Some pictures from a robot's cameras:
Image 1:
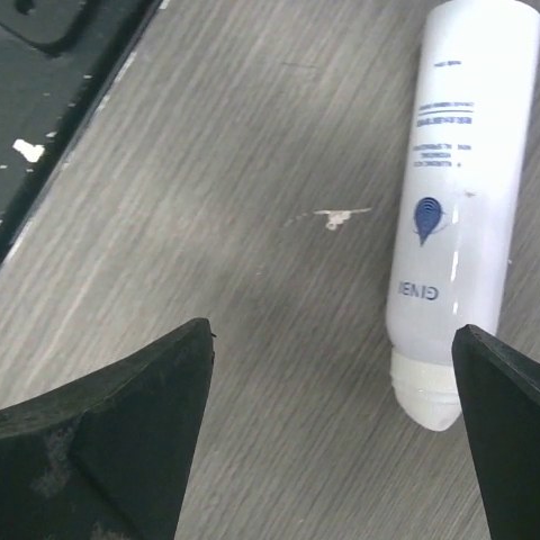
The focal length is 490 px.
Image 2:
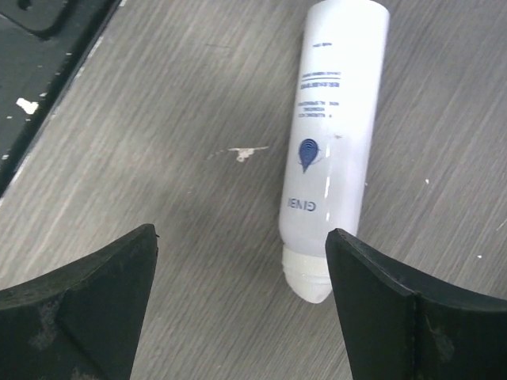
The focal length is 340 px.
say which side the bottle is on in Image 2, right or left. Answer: right
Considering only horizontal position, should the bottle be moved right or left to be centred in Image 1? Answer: left
